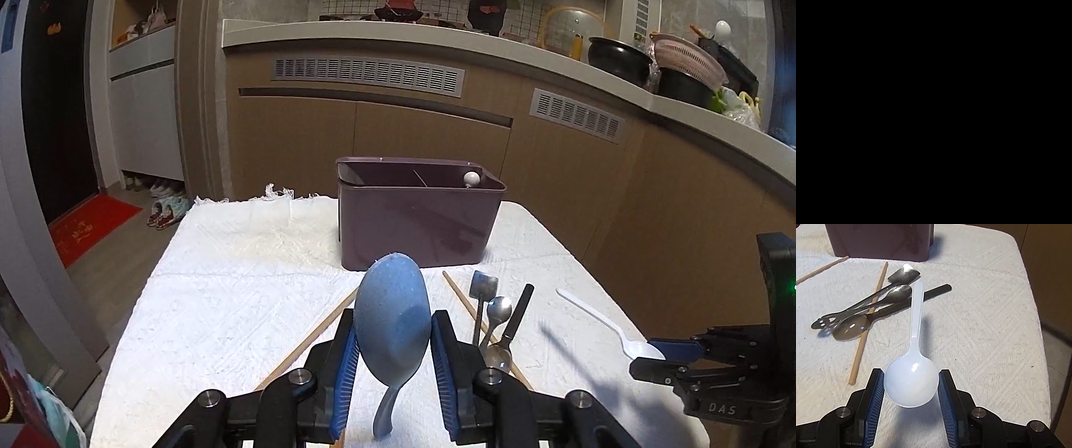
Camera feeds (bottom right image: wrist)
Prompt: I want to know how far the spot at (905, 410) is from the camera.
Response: 173 millimeters

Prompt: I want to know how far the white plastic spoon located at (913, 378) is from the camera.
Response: 121 millimeters

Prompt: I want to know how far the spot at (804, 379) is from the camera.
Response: 179 millimeters

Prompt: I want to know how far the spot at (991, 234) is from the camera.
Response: 379 millimeters

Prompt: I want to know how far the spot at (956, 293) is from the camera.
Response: 267 millimeters

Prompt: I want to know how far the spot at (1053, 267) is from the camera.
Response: 633 millimeters

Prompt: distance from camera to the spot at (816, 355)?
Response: 199 millimeters

